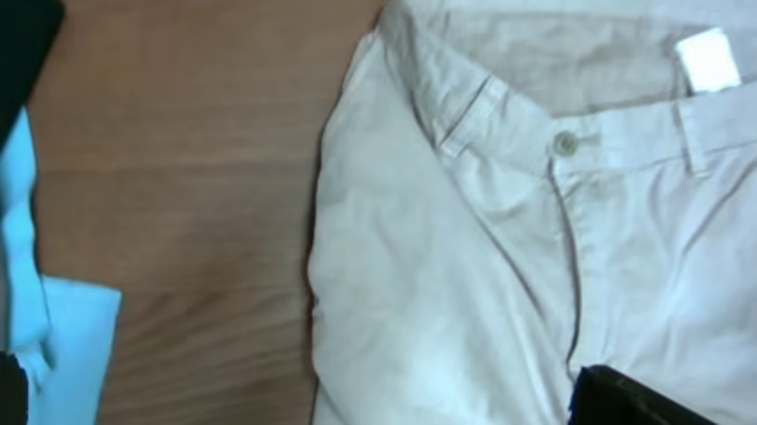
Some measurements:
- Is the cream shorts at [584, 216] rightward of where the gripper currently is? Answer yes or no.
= yes
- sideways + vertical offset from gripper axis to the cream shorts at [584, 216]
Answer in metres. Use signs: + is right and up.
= 0.194, -0.122
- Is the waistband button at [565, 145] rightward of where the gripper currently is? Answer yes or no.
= yes
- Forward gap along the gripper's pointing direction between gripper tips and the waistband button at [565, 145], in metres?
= 0.306
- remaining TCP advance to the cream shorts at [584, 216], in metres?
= 0.274
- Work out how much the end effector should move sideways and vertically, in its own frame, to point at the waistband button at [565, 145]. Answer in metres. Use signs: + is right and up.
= 0.186, -0.082
